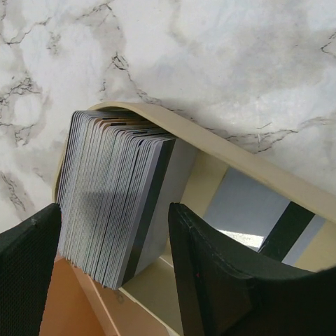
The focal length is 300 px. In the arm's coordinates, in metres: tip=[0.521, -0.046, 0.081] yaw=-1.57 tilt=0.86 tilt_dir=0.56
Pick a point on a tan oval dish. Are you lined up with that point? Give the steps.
Tan oval dish: at (250, 168)
Going straight down, the gripper lands at: (116, 208)
Gap right in the picture ~ 0.057 m
Gap up in the picture ~ 0.022 m
Picture right, in the arm's axes = (cos(yaw), sin(yaw)) = (cos(-1.57), sin(-1.57)) = (0.001, -1.000)
Picture up, in the arm's axes = (-sin(yaw), cos(yaw)) = (1.000, 0.001)
Move = gap right * picture right + gap up * picture up = 0.057 * (0.001, -1.000) + 0.022 * (1.000, 0.001) = (0.022, -0.057) m
Goal = tip + move = (0.521, -0.046) + (0.022, -0.057) = (0.543, -0.103) m
Distance to move = sqrt(0.022**2 + (-0.057)**2) = 0.061 m
Lined up (within 0.02 m)? 0.061 >= 0.02, so no
